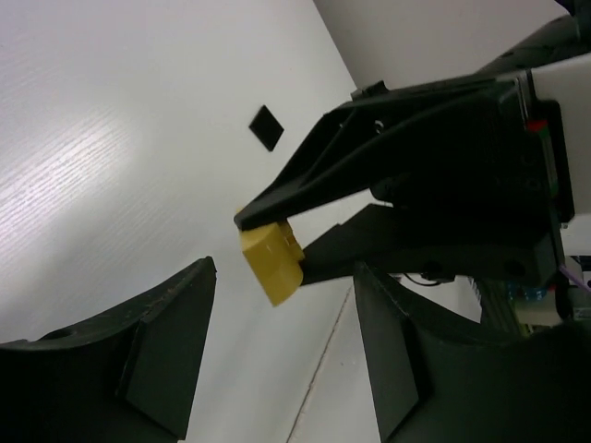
Input: Length of the straight line joining the spot at pixel column 129, row 38 and the spot at pixel column 440, row 119 in inches? Answer in JSON.
Output: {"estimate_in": 14.3}
Input: What distance is the spot at pixel column 258, row 112 from the camera at in inches? Answer in JSON.
Output: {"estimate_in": 19.5}
Input: What's the camera's distance to the spot at pixel column 440, row 119 in inches? Answer in JSON.
Output: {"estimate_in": 5.0}
